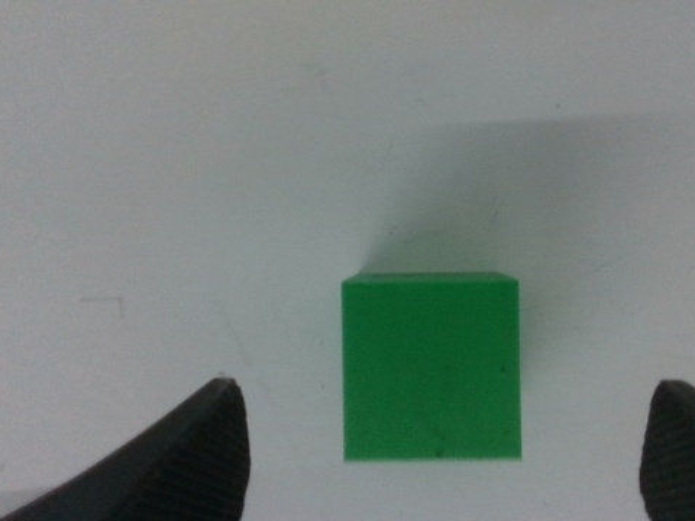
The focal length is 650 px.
Measure how far the green cube is from the gripper's fingertips. Measure in millimeters. Leave out the unit. Answer: 66
